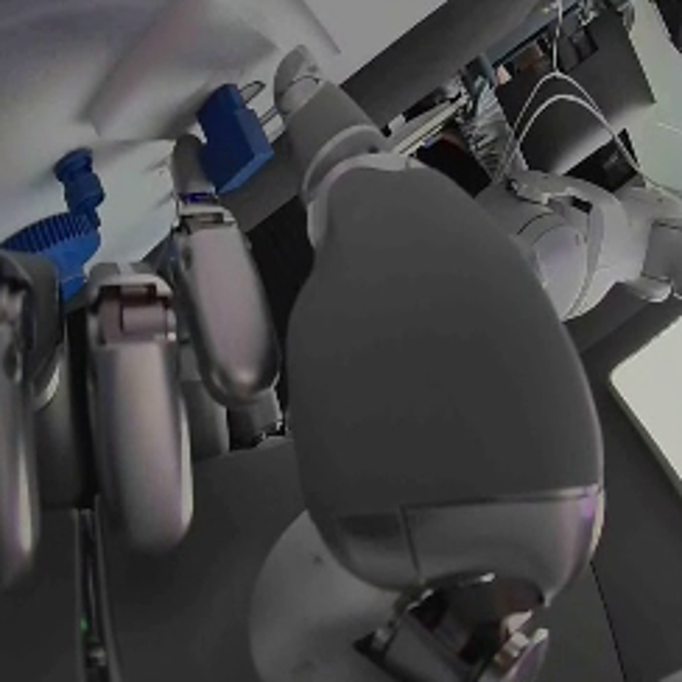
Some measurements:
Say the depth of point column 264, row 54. Depth: 116 mm.
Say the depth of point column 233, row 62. Depth: 107 mm.
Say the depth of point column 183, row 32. Depth: 77 mm.
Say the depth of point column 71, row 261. Depth: 135 mm.
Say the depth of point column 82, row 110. Depth: 83 mm.
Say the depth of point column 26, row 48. Depth: 50 mm.
